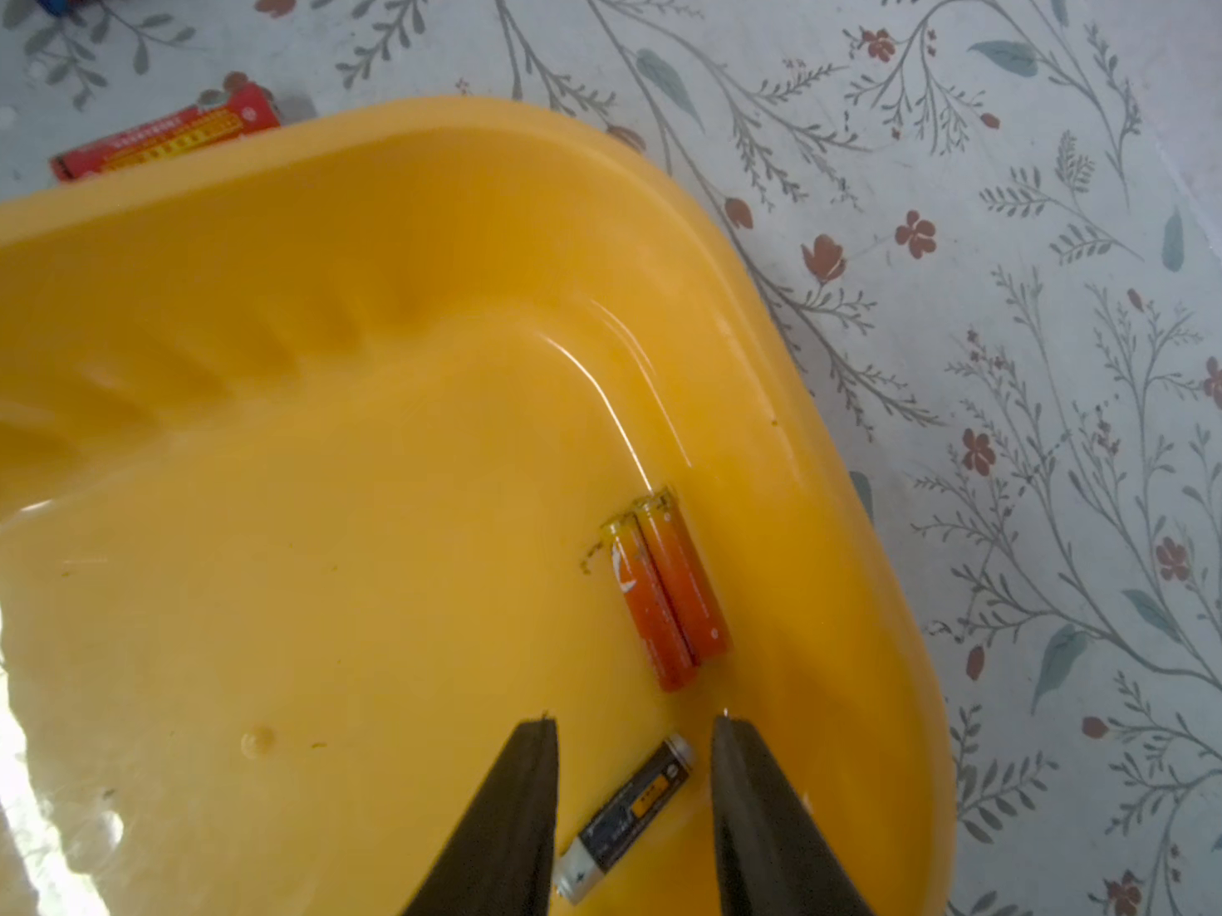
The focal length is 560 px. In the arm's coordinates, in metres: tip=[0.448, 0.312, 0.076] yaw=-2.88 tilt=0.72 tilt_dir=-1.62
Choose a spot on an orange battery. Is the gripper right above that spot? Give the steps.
Orange battery: pixel (692, 599)
Spot straight below the gripper: (581, 688)
Error right in the picture ≈ 0.028 m
Error up in the picture ≈ 0.022 m
Picture right, in the arm's axes = (cos(yaw), sin(yaw)) = (cos(-2.88), sin(-2.88)) = (-0.966, -0.259)
Picture up, in the arm's axes = (-sin(yaw), cos(yaw)) = (0.259, -0.966)
Move = error right × picture right + error up × picture up = 0.028 × (-0.966, -0.259) + 0.022 × (0.259, -0.966) = (-0.021, -0.029) m
Goal = tip + move = (0.448, 0.312) + (-0.021, -0.029) = (0.427, 0.283) m
Distance to move = √((-0.021)² + (-0.029)²) = 0.036 m
Lined up (within 0.02 m)? 0.036 ≥ 0.02, so no
